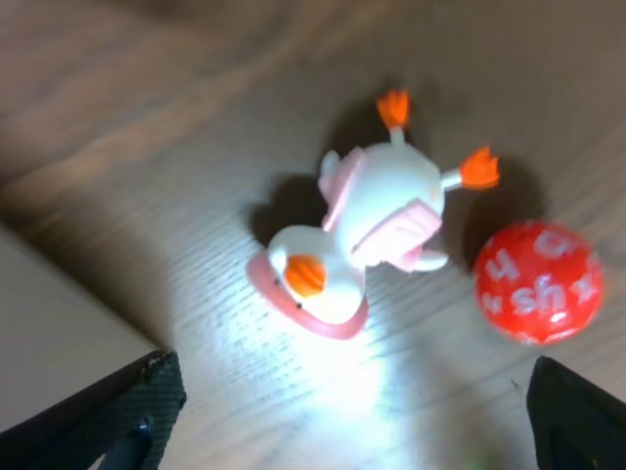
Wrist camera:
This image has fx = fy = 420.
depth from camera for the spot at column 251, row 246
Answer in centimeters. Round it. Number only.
23
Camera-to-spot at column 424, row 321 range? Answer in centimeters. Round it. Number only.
26
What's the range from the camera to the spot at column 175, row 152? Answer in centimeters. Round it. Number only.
21
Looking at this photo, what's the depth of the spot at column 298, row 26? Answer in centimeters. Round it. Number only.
20
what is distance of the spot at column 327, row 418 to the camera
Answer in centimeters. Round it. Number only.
28
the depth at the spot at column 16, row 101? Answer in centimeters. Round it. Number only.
20
